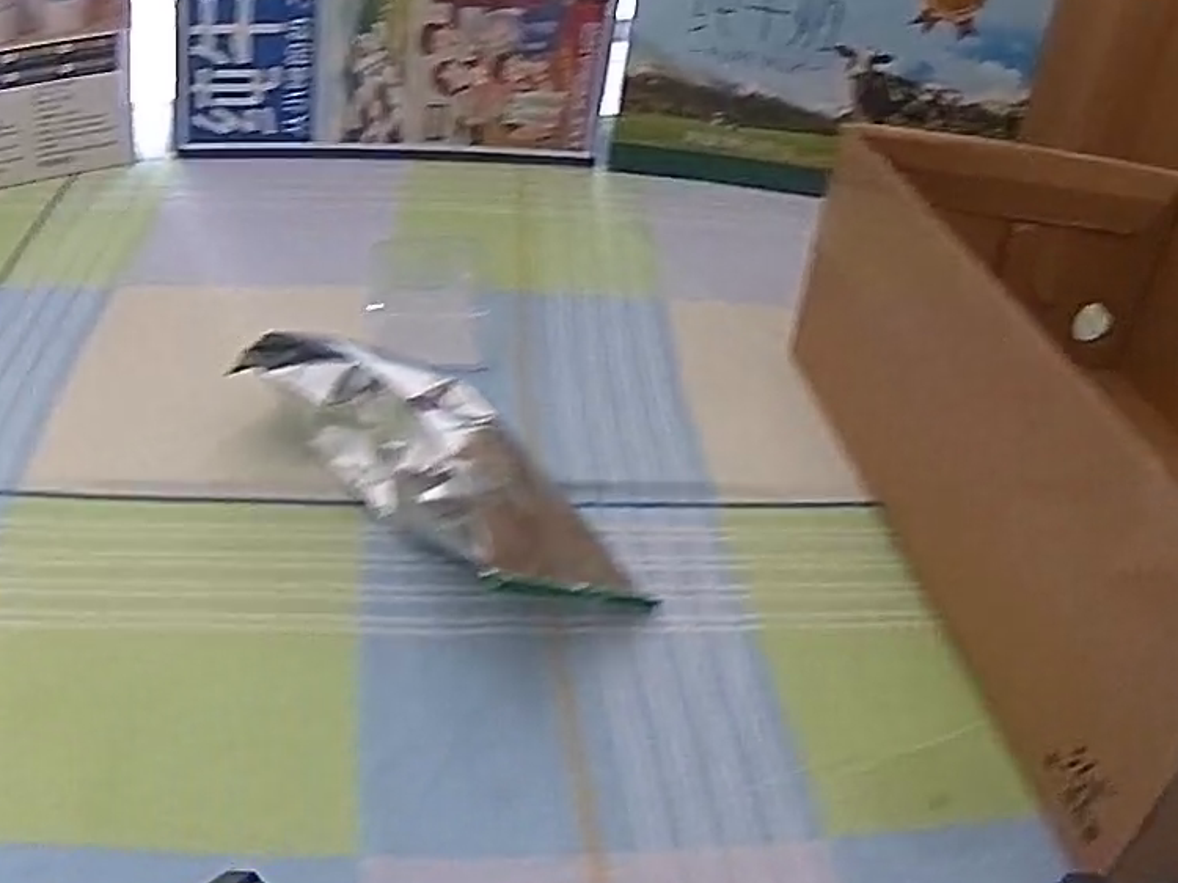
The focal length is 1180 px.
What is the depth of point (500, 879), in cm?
33.2
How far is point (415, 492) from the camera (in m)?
0.411
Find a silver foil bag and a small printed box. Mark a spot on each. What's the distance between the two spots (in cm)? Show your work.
Silver foil bag: at (412, 439), depth ≈ 41.4 cm
Small printed box: at (786, 14), depth ≈ 65.7 cm
Difference in the image plane ≈ 34.4 cm
Depth difference = 65.7 − 41.4 = 24.3 cm
Straight-line distance = √(difference in the image plane² + depth difference²) = √(34.4² + 24.3²) = 42.1 cm
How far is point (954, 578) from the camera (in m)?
0.436
